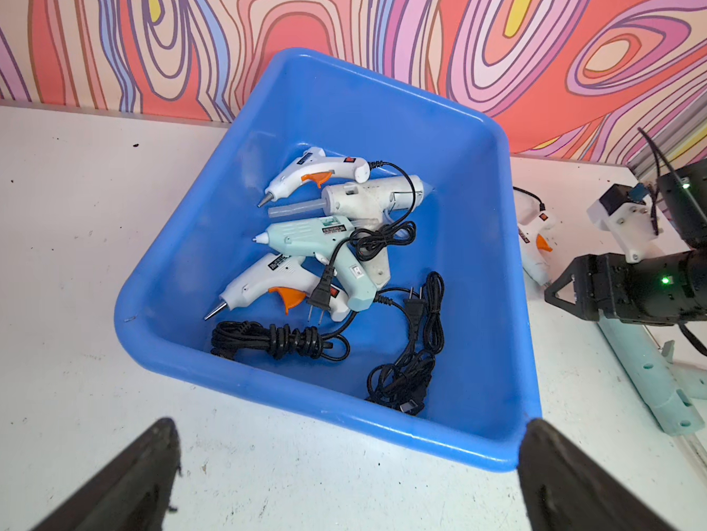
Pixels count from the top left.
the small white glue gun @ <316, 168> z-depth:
0.47m
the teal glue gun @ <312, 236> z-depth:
0.39m
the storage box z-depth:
0.48m
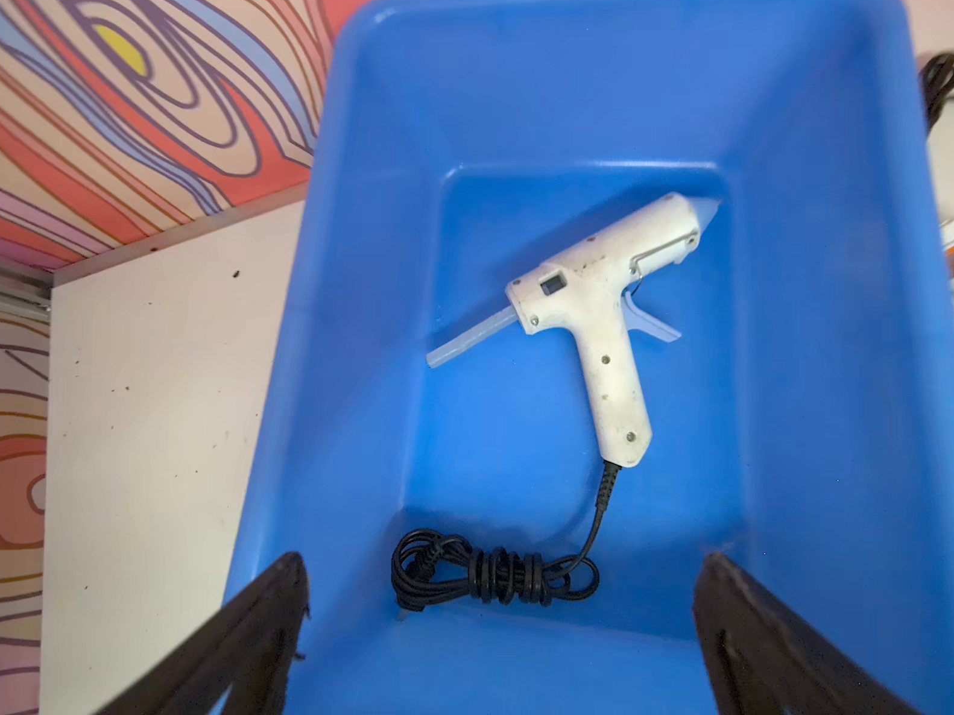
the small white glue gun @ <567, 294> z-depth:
0.28m
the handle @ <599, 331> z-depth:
0.28m
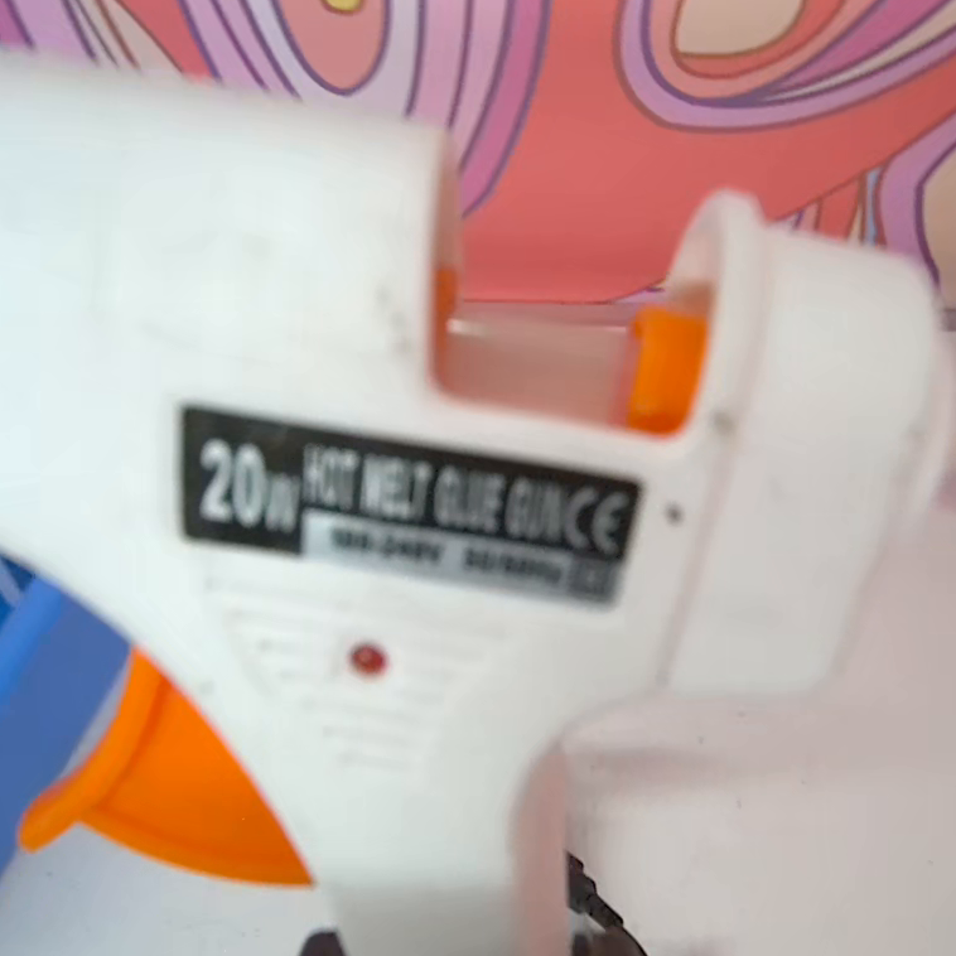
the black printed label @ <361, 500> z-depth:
0.05m
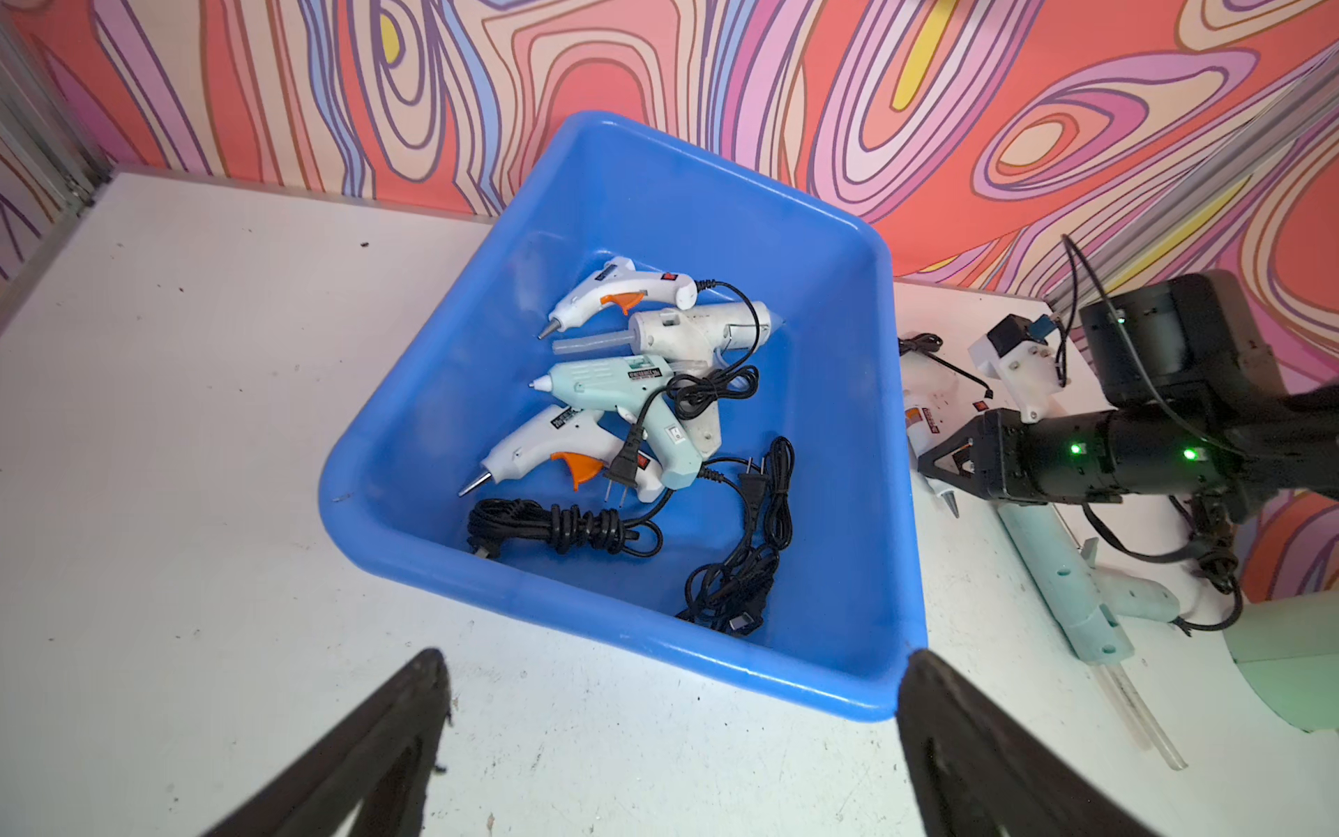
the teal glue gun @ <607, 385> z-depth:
0.36m
